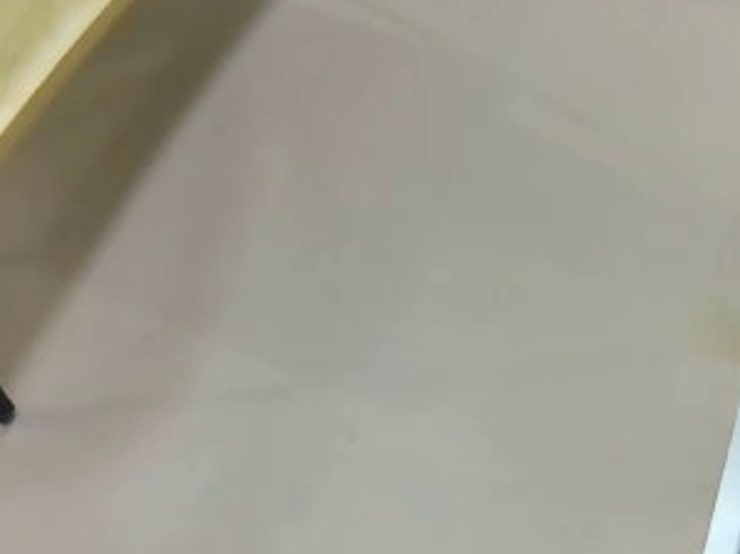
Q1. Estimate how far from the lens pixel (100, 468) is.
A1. about 47.1 cm

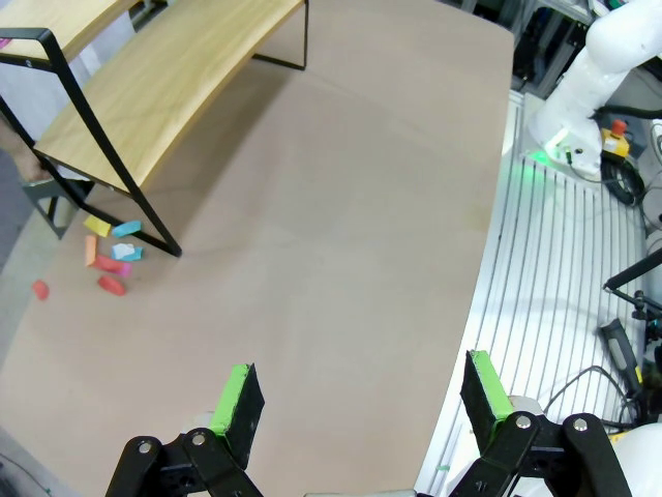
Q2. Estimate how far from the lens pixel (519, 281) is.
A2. about 66.8 cm

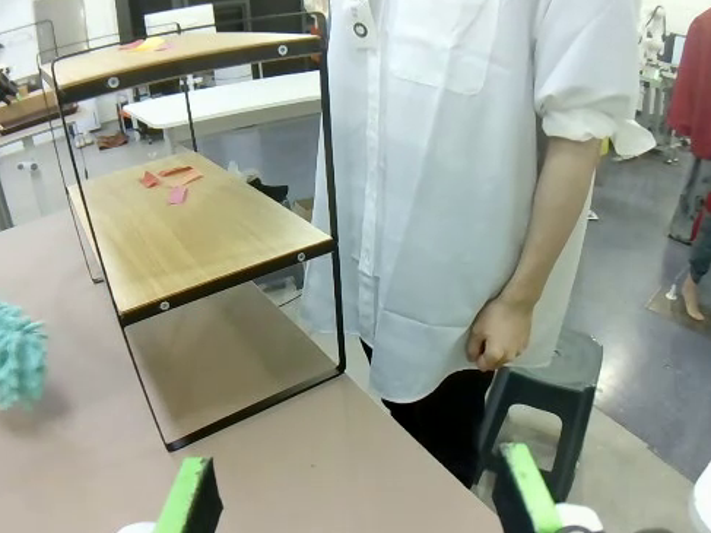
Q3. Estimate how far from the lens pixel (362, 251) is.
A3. about 73.6 cm

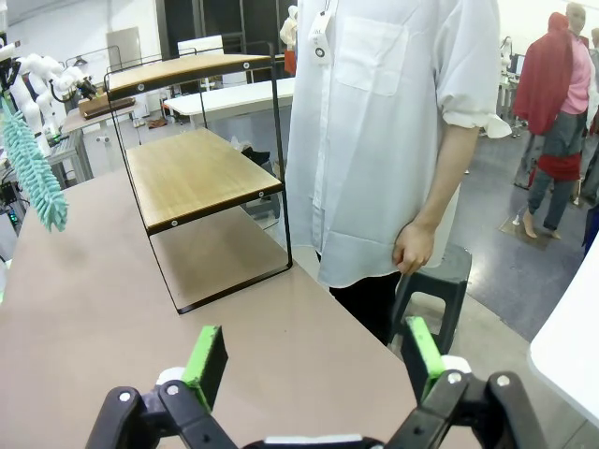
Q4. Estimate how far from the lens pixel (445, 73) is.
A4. about 47.9 cm

